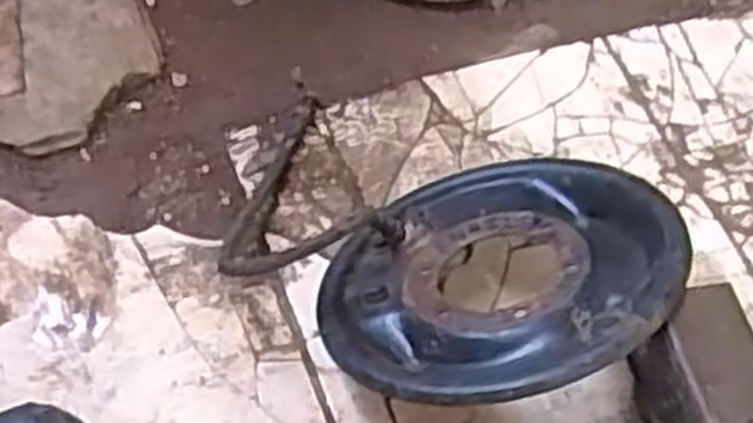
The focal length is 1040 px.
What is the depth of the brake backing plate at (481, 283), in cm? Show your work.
Opposite edges: (318, 331), (690, 238)
True span ≈ 28.6 cm
Span in pixels = √((690 - 318)² + (331 - 238)²) = 383 px
Depth = focal length × true span / span in pixels = 1040 × 28.6 / 383 = 77.7 cm
